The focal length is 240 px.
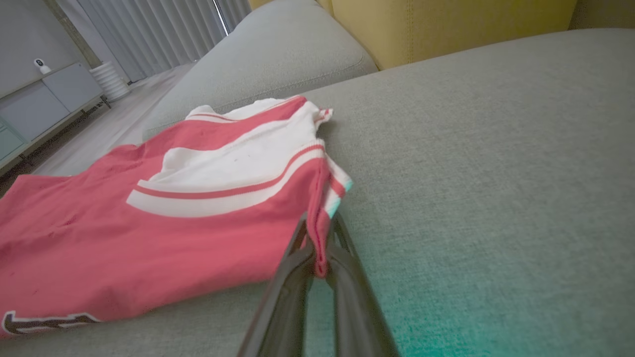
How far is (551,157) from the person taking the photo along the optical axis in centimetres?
13.3

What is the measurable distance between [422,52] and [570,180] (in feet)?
1.256

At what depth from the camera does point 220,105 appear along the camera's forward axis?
50.1 cm

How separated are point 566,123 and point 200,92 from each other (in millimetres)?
597

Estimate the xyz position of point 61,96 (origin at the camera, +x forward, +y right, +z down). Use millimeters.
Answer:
(2029, -2248, -891)

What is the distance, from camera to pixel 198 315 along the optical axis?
0.120m

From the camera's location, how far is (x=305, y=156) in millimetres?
113

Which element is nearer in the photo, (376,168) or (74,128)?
(376,168)

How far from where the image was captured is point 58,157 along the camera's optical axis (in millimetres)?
1789

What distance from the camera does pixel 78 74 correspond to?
2227 mm

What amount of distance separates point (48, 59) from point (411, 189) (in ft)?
12.066

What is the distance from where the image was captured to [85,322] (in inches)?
5.15

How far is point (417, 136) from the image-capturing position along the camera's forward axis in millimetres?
173

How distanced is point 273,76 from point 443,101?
1.302ft

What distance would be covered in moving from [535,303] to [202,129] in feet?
0.904

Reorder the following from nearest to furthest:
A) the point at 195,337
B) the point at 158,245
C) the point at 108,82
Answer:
the point at 195,337 → the point at 158,245 → the point at 108,82

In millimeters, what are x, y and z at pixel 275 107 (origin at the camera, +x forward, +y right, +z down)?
(251, -44, -93)

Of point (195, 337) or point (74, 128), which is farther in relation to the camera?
point (74, 128)

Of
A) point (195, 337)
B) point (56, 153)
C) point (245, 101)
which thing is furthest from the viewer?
point (56, 153)

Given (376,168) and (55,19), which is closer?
(376,168)

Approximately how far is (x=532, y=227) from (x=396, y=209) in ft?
0.199

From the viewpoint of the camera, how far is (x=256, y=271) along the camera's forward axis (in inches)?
4.23

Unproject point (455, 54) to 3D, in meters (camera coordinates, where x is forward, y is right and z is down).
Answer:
(0.300, 0.172, -0.181)
